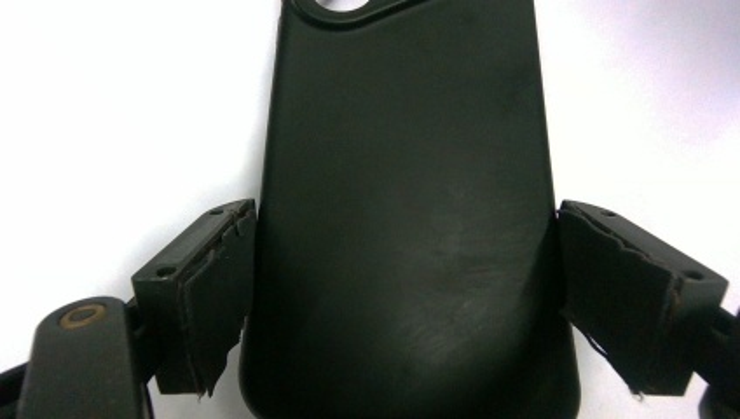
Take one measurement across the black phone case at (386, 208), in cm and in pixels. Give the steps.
Physical size ≈ 6.7 cm
Endpoints: (260, 208), (554, 208)
Size in the image = 554 - 260 = 294 px
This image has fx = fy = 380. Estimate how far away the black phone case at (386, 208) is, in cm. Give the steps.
Distance = focal length * physical size / size in the image = 380 * 6.7 / 294 = 8.7 cm
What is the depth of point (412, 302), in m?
0.08
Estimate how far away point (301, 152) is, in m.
0.09
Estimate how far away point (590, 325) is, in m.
0.08
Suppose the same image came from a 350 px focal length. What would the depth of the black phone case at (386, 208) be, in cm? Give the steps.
Distance = focal length * physical size / size in the image = 350 * 6.7 / 294 = 8.0 cm
